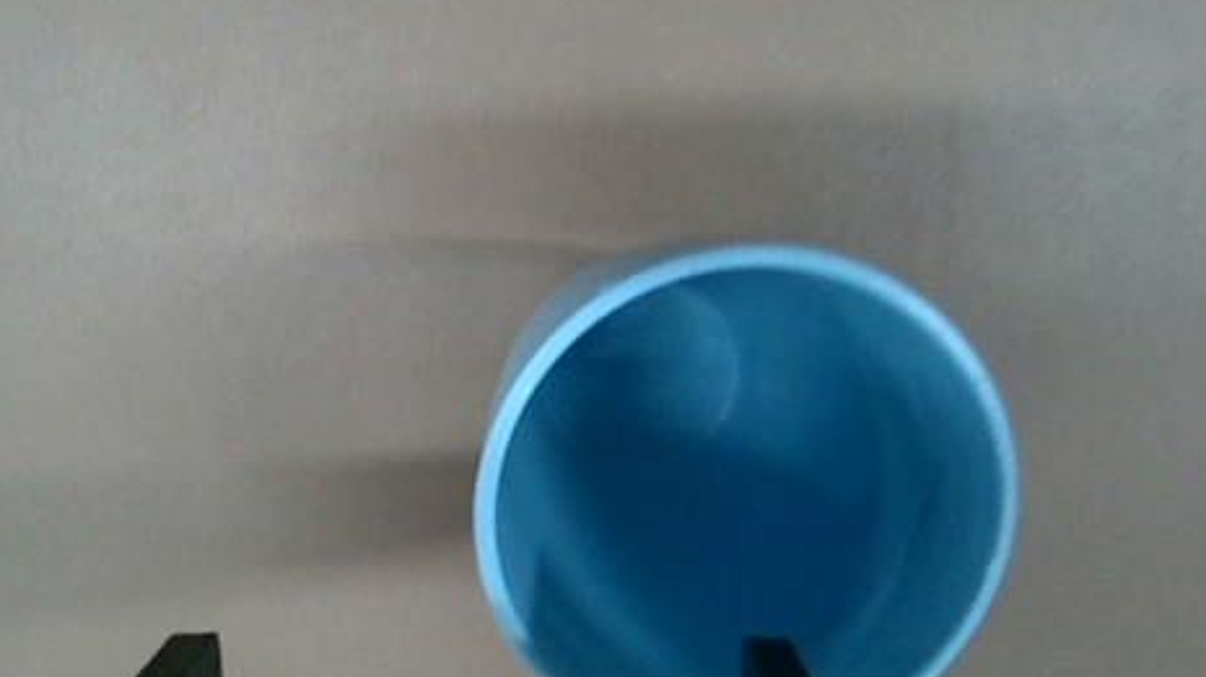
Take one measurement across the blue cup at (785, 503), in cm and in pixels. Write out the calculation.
True size ≈ 7.8 cm
Edge pixels: (475, 503), (1015, 503)
Size in the image = 1015 - 475 = 540 px
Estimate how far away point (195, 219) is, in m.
0.23
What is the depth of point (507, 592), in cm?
13.9
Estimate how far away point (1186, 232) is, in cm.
24.4
